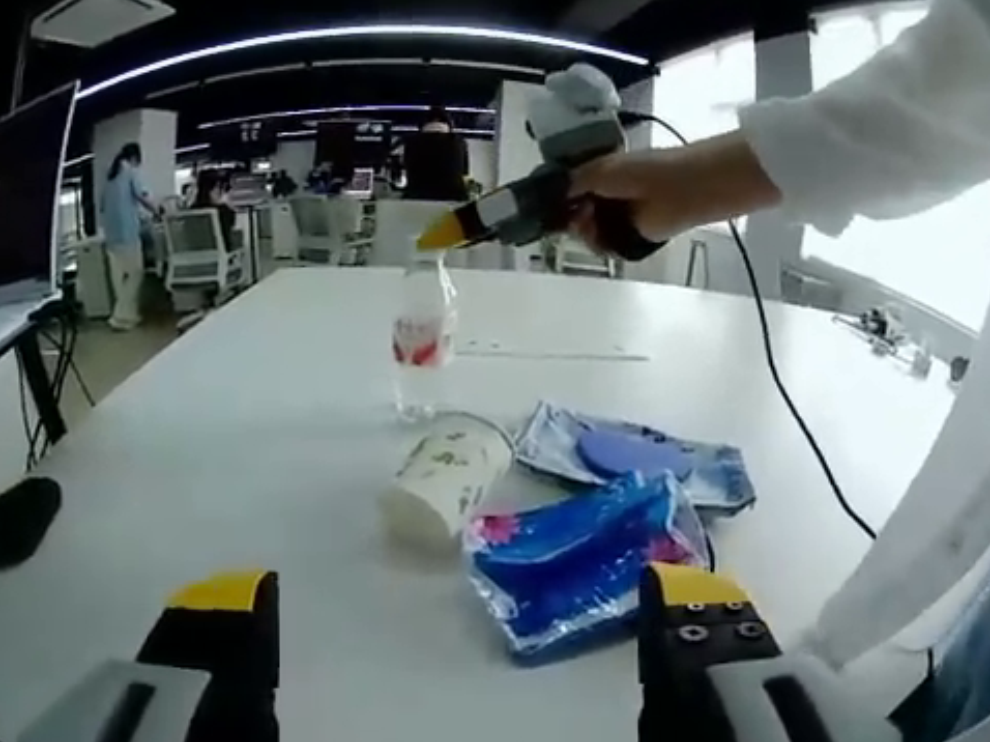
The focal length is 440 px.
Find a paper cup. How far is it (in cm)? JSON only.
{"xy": [448, 473], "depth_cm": 26.4}
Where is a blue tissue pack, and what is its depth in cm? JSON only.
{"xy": [554, 438], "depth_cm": 38.9}
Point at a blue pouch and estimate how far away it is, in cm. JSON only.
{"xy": [554, 571], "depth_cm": 22.9}
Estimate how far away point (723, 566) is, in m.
0.254
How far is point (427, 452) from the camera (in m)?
0.279
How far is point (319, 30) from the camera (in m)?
3.032
